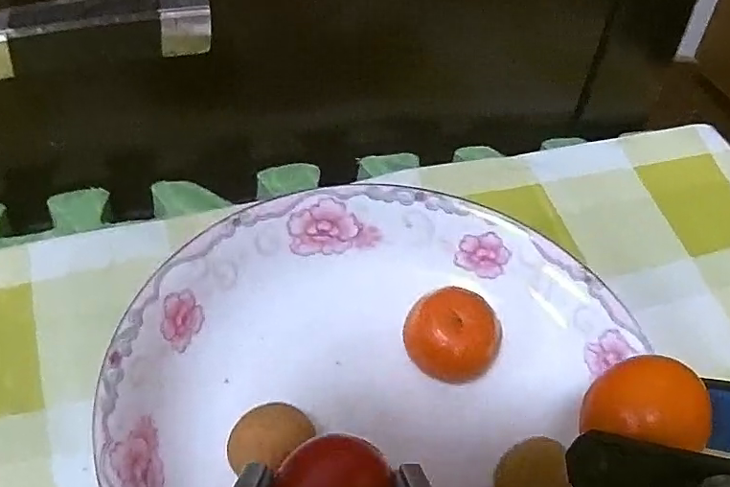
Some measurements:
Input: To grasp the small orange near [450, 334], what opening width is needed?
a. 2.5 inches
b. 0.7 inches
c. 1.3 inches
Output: c.
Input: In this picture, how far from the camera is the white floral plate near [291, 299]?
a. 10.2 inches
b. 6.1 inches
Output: a.
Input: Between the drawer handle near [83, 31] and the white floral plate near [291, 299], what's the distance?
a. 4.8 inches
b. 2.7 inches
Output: a.
